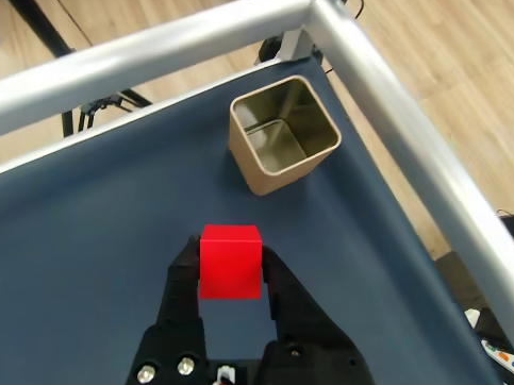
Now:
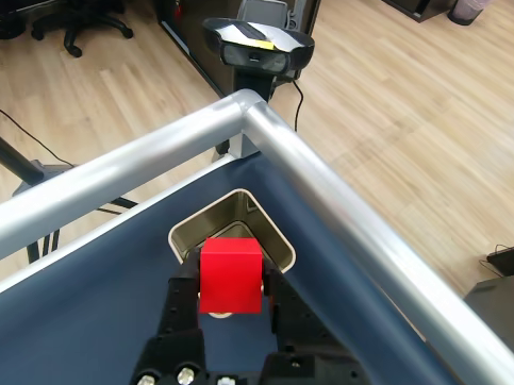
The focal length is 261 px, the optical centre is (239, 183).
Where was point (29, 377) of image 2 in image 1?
[85, 212]
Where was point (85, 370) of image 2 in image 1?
[132, 215]
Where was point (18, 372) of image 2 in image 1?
[75, 208]
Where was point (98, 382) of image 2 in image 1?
[142, 225]
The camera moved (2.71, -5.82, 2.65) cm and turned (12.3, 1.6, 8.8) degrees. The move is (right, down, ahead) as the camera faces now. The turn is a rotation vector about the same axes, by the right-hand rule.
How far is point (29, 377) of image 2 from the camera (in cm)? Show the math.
Same point in image 1: (85, 212)
Lens distortion: small
Without the rotation = (85, 212) rotated by (-12.3, -1.6, -8.8) degrees = (77, 298)
Disparity in y = 298 - 377 = -79 px
Pixels from centre = 298 - 183 = 115 px
Depth = (focal length * move down - pixels from centre * move ahead) / disparity = (261 * (-5.82) - 115 * 2.65) / (-79) = (-1519.02 - 304.75) / (-79) = -1823.77 / (-79) = 23.1 cm
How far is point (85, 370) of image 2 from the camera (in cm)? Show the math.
Same point in image 1: (132, 215)
Lens distortion: small
Without the rotation = (132, 215) rotated by (-12.3, -1.6, -8.8) degrees = (128, 293)
Disparity in y = 293 - 370 = -77 px
Pixels from centre = 293 - 183 = 110 px
Depth = (focal length * move down - pixels from centre * move ahead) / disparity = (261 * (-5.82) - 110 * 2.65) / (-77) = (-1519.02 - 291.5) / (-77) = -1810.52 / (-77) = 23.5 cm
